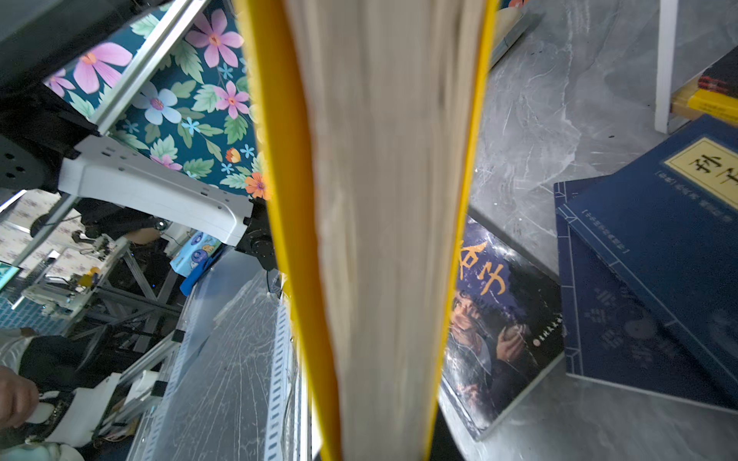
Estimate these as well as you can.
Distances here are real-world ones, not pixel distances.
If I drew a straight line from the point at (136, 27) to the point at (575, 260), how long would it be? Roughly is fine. Approximately 781 millimetres
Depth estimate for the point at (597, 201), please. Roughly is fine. Approximately 242 millimetres
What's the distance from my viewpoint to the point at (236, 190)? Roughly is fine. Approximately 727 millimetres
